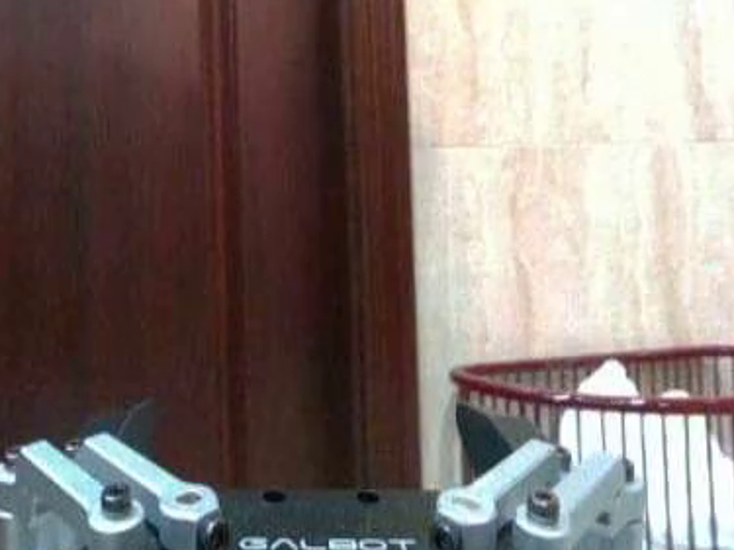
At what distance from the camera does the point at x=202, y=288 appear? (Unit: cm) Number only.
78.3
At what distance from the camera does the point at x=63, y=79 appear? (Unit: cm) Number only.
72.4
At what distance from the camera does the point at x=660, y=345 appear? (Unit: cm) Number only.
85.4
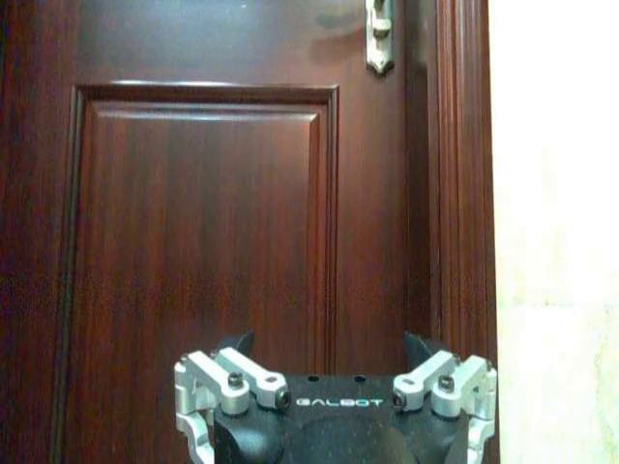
At what distance from the camera does the point at x=178, y=137 appear? (Unit: cm) Number only.
51.5
At what distance from the camera does the point at x=464, y=46 appear? (Unit: cm) Number only.
42.6
At what distance from the camera does the point at x=156, y=384 appear? (Unit: cm) Number only.
49.0
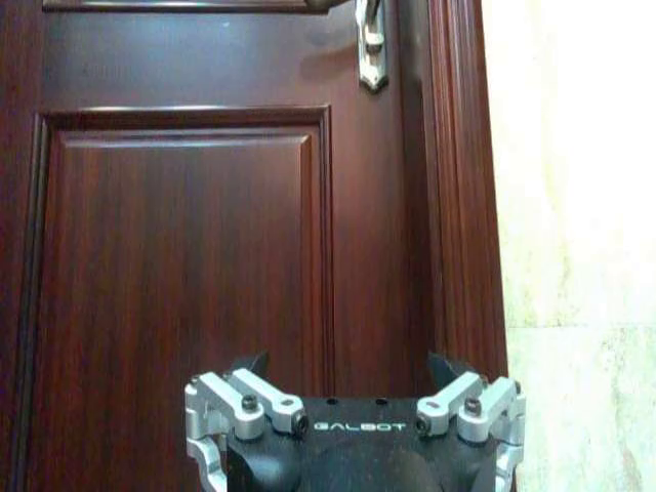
At what distance from the camera does the point at x=155, y=164 appear? (Unit: cm) Number only.
49.7
At what distance from the camera does the point at x=387, y=57 appear? (Unit: cm) Number only.
52.7
At what distance from the camera does the point at x=268, y=104 appear? (Unit: cm) Number only.
51.3
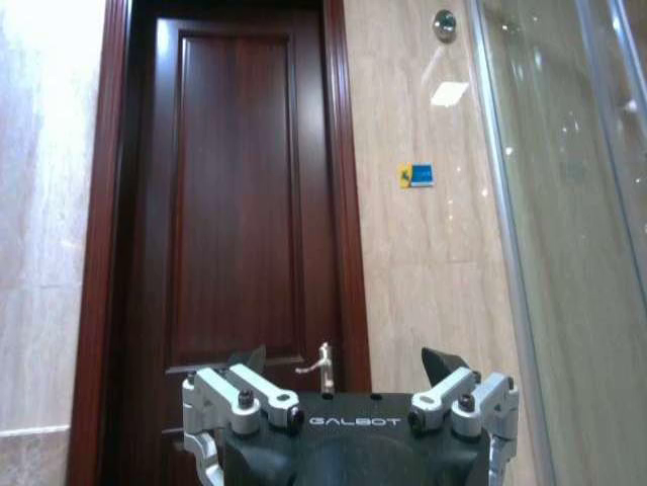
At what distance from the camera does the point at x=48, y=59 appear? (Unit: cm) Number only.
104.6
At what distance from the camera does the point at x=485, y=196 appear? (Unit: cm) Number only.
111.1
At what distance from the camera does the point at x=584, y=195 appear? (Unit: cm) Number only.
84.3
